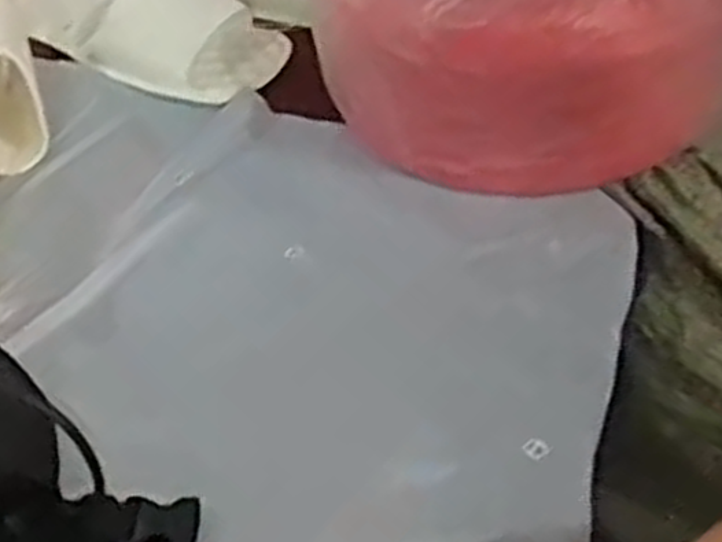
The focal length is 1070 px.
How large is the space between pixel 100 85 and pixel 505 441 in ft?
1.45

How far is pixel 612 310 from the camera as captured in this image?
0.69 meters

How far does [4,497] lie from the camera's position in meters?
0.55

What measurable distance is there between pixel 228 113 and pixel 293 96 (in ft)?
0.33

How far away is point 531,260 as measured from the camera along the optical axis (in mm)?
728

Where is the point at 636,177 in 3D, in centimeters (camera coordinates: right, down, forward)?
(19.4, -6.7, 77.3)

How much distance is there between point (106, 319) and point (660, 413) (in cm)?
37.7

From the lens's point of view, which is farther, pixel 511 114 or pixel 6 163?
pixel 6 163

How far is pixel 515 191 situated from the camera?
767mm

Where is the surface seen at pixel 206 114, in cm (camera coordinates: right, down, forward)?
(-12.1, -12.3, 82.9)

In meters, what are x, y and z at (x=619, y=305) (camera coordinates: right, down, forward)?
(0.163, 0.021, 0.701)

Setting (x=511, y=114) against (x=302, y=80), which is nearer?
(x=511, y=114)

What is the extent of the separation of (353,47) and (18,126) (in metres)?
0.28

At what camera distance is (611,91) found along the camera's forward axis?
2.390 ft

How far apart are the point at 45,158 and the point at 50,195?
43 millimetres

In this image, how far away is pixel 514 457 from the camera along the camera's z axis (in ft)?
2.00

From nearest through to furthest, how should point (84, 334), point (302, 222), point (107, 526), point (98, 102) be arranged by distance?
point (107, 526), point (84, 334), point (302, 222), point (98, 102)

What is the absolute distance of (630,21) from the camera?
68.3 centimetres

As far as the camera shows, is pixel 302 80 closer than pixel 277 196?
No

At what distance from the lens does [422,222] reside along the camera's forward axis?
0.75 meters

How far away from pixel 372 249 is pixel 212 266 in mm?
109

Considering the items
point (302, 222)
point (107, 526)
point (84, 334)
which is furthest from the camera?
point (302, 222)

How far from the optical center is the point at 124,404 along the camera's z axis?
2.064 ft
